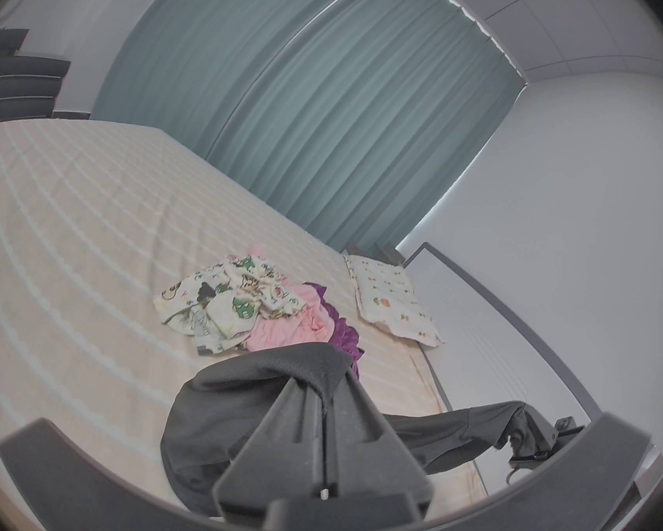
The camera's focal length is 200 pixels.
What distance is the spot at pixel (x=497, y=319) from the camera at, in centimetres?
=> Looking through the camera, the spot at pixel (x=497, y=319) is about 70.3 centimetres away.
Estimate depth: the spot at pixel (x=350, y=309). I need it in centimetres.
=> From where the picture was taken, the spot at pixel (x=350, y=309) is about 81.8 centimetres away.
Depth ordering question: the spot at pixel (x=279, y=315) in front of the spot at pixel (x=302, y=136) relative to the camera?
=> yes
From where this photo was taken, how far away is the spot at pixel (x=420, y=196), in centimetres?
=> Relative to the camera, the spot at pixel (x=420, y=196) sits at a depth of 157.6 centimetres.
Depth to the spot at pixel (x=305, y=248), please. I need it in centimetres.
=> From the lens, the spot at pixel (x=305, y=248) is about 102.9 centimetres away.
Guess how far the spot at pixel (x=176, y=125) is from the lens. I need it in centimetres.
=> The picture puts the spot at pixel (x=176, y=125) at a depth of 115.5 centimetres.
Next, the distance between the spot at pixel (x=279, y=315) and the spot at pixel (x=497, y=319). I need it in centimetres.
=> Measured in 3D, the distance from the spot at pixel (x=279, y=315) to the spot at pixel (x=497, y=319) is 86.8 centimetres.
